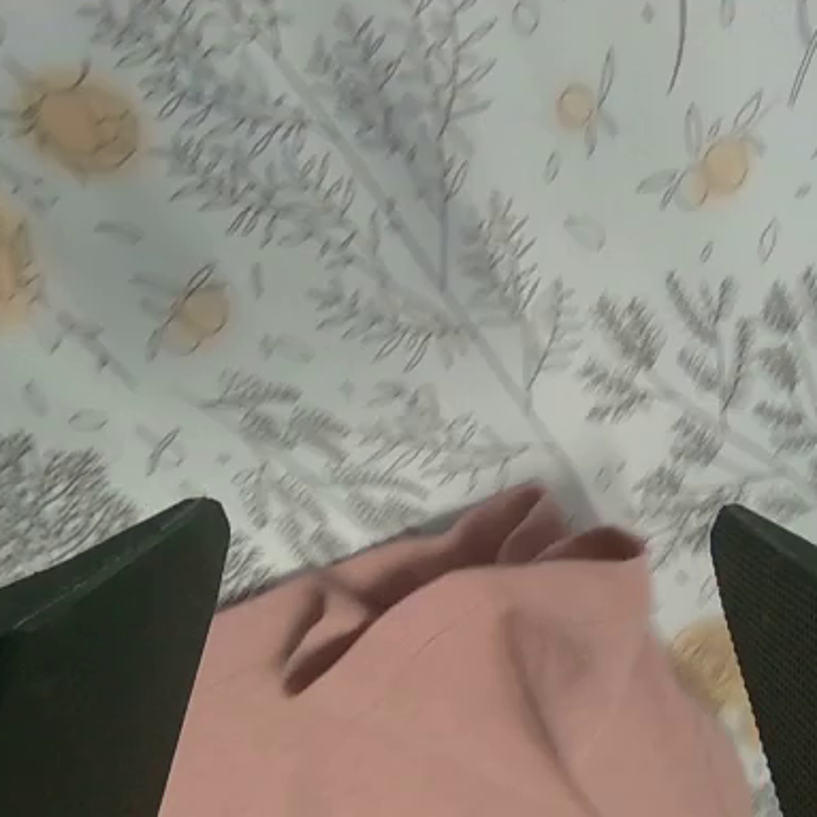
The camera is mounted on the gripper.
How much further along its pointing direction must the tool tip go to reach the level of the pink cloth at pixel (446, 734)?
0.3 in

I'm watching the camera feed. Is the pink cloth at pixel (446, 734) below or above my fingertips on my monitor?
below

